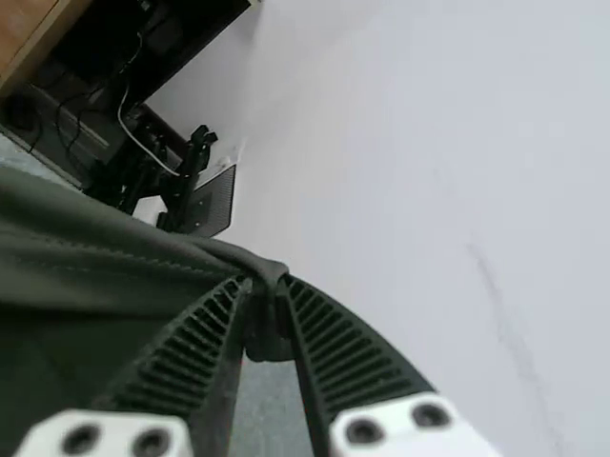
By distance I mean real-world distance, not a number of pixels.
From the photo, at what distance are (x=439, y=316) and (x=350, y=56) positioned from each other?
544 millimetres

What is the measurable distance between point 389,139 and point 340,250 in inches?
7.47

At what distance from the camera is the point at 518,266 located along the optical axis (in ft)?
1.51

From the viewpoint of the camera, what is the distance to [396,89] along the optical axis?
70.6 centimetres

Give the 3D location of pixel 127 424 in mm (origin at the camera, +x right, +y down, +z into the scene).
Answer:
(-29, 34, 73)

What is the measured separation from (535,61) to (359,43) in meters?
0.36

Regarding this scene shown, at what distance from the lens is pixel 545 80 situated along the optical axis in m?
0.53

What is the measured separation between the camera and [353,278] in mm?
608

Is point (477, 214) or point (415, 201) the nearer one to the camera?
point (477, 214)

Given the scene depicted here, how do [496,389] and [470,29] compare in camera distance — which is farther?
[470,29]

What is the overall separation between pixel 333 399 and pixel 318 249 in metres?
0.59

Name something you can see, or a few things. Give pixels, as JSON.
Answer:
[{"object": "olive shirt", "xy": [87, 268]}]

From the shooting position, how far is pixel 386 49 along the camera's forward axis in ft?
2.51

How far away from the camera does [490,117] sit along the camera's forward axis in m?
0.56

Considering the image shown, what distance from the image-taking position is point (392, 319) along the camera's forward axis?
540mm

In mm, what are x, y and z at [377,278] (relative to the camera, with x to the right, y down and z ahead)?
(105, 74, 580)

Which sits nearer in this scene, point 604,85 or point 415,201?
point 604,85

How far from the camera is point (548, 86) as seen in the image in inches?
20.51
